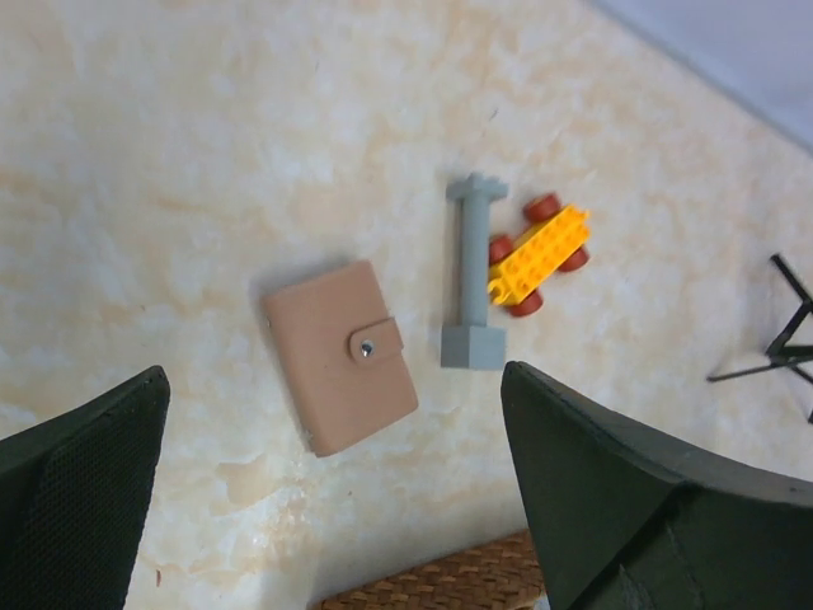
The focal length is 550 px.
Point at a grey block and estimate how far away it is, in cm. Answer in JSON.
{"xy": [474, 343], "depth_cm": 37.0}
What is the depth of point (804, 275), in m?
0.62
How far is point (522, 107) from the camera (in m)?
0.46
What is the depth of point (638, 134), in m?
0.52
